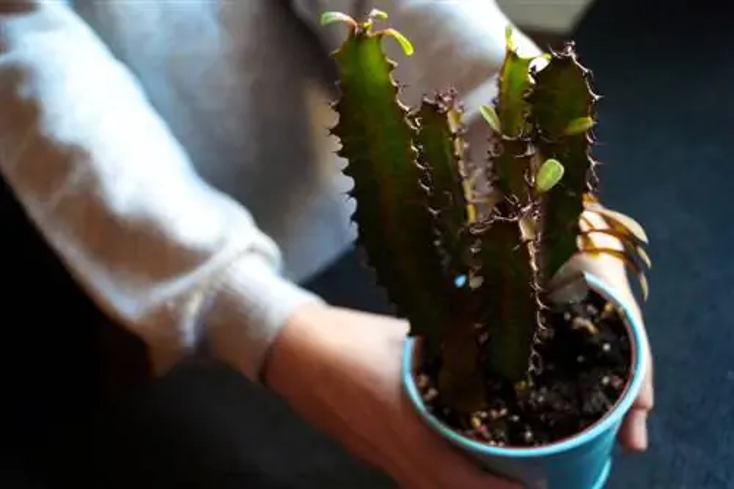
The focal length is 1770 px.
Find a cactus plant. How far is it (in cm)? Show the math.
Position in the image: (471, 231)
Edges: (383, 13), (542, 439)
Apparent size = √((542 − 383)² + (439 − 13)²) = 455 px
True size ≈ 21.8 cm
Distance from the camera = focal length × true size / apparent size = 1770 × 21.8 / 455 = 84.8 cm
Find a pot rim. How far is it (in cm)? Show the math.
Position in the image: (567, 441)
Edges: (432, 426), (646, 359)
Apparent size = √((646 − 432)² + (426 − 359)²) = 224 px
True size ≈ 11.3 cm
Distance from the camera = focal length × true size / apparent size = 1770 × 11.3 / 224 = 89.3 cm
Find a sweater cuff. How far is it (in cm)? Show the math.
Position in the image: (250, 313)
Edges: (226, 363), (272, 265)
Apparent size = √((272 − 226)² + (363 − 265)²) = 108 px
True size ≈ 5.9 cm
Distance from the camera = focal length × true size / apparent size = 1770 × 5.9 / 108 = 96.7 cm
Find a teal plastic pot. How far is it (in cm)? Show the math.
Position in the image: (561, 454)
Edges: (455, 445), (631, 404)
Apparent size = √((631 − 455)² + (445 − 404)²) = 181 px
True size ≈ 9.1 cm
Distance from the camera = focal length × true size / apparent size = 1770 × 9.1 / 181 = 89.0 cm
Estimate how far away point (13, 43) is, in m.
0.972
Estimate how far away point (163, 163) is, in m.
0.973
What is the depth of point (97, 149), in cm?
95.9
